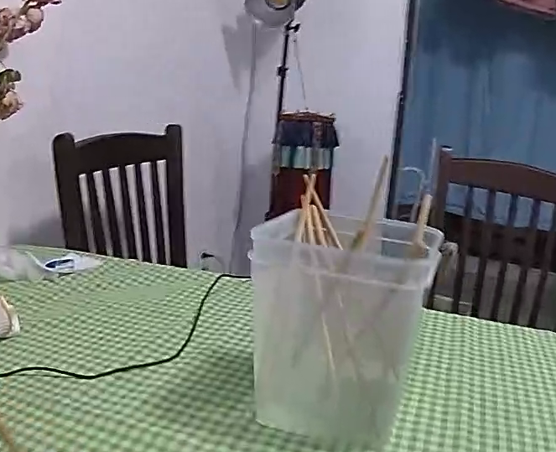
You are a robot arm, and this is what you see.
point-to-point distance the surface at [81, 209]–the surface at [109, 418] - 0.63m.
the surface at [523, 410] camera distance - 0.48m.
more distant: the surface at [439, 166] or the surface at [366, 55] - The surface at [366, 55].
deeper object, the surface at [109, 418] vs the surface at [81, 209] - The surface at [81, 209].
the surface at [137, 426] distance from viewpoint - 0.43m.
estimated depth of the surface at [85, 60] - 1.19m.
